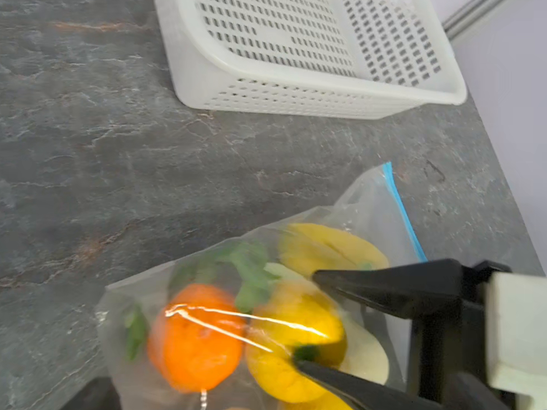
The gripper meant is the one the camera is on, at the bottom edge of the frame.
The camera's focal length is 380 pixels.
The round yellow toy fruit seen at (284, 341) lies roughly 11.8 centimetres from the fingertips.
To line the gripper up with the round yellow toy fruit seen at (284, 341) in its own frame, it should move 0.8 centimetres right and 7.8 centimetres down.
